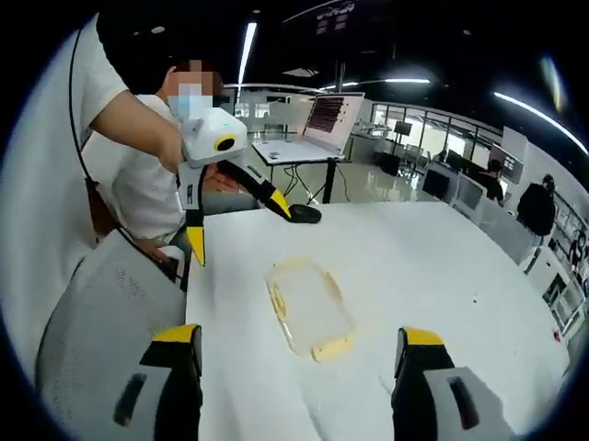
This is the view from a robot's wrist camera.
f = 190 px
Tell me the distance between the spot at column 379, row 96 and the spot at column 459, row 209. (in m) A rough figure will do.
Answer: 5.17 m
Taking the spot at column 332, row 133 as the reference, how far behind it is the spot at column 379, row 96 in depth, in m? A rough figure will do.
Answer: 3.86 m
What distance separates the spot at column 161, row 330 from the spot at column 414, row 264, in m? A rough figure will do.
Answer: 0.53 m
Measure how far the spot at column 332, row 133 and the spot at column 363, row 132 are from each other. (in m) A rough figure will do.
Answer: 5.13 m
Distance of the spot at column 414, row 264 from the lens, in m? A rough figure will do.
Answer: 0.41 m
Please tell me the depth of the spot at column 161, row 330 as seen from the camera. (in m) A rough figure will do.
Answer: 0.21 m
